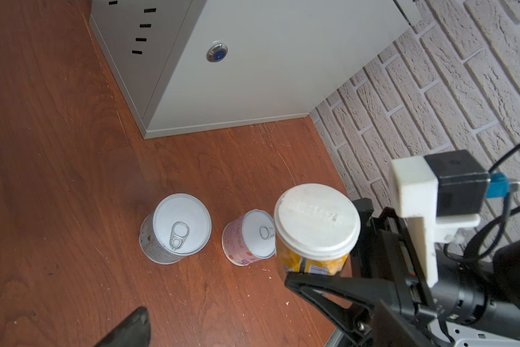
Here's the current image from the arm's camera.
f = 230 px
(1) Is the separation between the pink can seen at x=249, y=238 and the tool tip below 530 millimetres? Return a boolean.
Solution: true
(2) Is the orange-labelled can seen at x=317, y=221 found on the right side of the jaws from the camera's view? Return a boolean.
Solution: true
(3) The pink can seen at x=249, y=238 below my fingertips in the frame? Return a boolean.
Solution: false
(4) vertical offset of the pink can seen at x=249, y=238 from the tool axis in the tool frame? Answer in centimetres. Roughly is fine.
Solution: 13 centimetres down
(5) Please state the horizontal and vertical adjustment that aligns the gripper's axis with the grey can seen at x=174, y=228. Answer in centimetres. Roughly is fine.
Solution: 10 centimetres left, then 8 centimetres down
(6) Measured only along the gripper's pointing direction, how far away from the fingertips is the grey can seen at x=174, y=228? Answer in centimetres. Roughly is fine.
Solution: approximately 17 centimetres
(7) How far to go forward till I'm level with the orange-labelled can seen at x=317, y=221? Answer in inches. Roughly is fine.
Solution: approximately 3 inches
